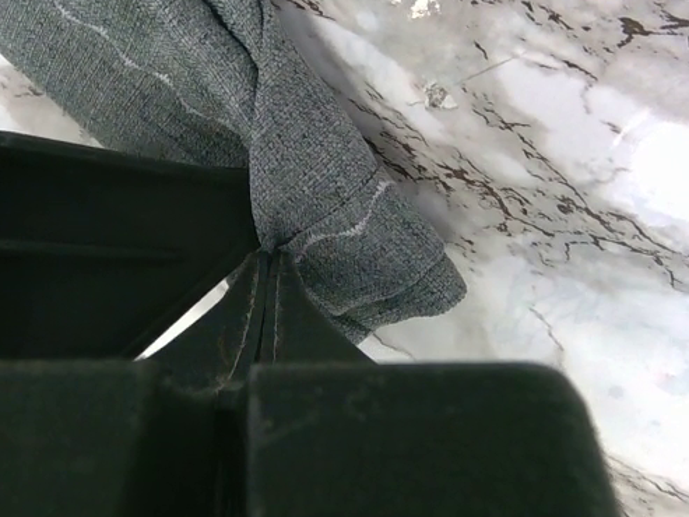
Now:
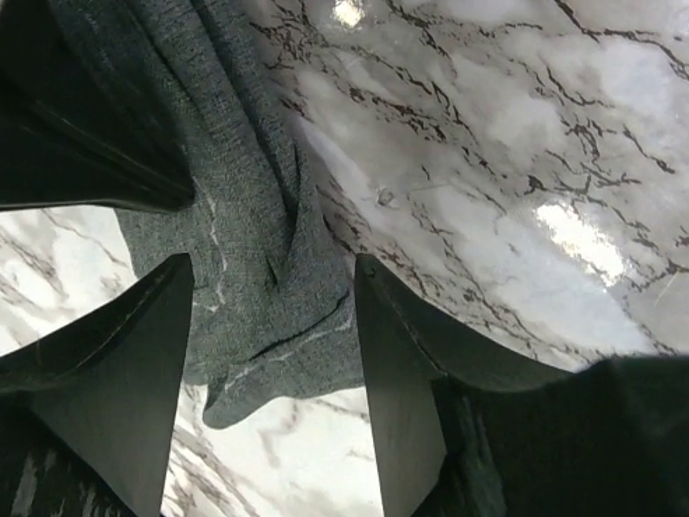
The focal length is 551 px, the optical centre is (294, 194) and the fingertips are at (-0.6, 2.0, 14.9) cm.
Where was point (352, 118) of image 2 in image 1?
[378, 0]
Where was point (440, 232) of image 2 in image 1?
[514, 127]
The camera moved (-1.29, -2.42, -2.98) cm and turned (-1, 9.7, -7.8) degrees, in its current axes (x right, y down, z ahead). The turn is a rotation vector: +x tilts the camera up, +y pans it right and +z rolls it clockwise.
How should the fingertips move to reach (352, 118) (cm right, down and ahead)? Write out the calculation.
Same point in image 1: (378, 0)
Lens distortion: small
Corrected for the turn = (378, 0) rotated by (1, -9.7, 7.8) degrees = (310, -1)
Disparity in y = -1 − 118 = -119 px
Pixels from centre = -1 − 194 = -195 px
Depth = (focal length × move down − pixels from centre × move ahead) ÷ disparity = (551 × (-2.42) − (-195) × (-2.98)) ÷ (-119) = (-1333.42 − 581.1) ÷ (-119) = -1914.52 ÷ (-119) = 16.1 cm
Right of the camera = (x − centre x) × depth ÷ focal length = (352 − 294) × 16.1 ÷ 551 = 1.7 cm
Down from the camera = (y − centre y) × depth ÷ focal length = (118 − 194) × 16.1 ÷ 551 = -2.2 cm
From the fingertips = (right, down, depth) − fingertips = (1.7, -2.2, 16.1) − (-0.6, 2.0, 14.9) = (2.3, -4.2, 1.2) cm
Between the fingers? no
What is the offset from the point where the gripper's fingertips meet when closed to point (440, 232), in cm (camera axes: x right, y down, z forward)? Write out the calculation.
Same point in image 1: (514, 127)
Lens distortion: small
Corrected for the turn = (514, 127) rotated by (1, -9.7, 7.8) degrees = (420, 144)
Disparity in y = 144 − 232 = -88 px
Pixels from centre = 144 − 194 = -50 px
Depth = (focal length × move down − pixels from centre × move ahead) ÷ disparity = (551 × (-2.42) − (-50) × (-2.98)) ÷ (-88) = (-1333.42 − 149) ÷ (-88) = -1482.42 ÷ (-88) = 16.8 cm
Right of the camera = (x − centre x) × depth ÷ focal length = (440 − 294) × 16.8 ÷ 551 = 4.5 cm
Down from the camera = (y − centre y) × depth ÷ focal length = (232 − 194) × 16.8 ÷ 551 = 1.2 cm
From the fingertips = (right, down, depth) − fingertips = (4.5, 1.2, 16.8) − (-0.6, 2.0, 14.9) = (5.1, -0.8, 1.9) cm
Between the fingers? no
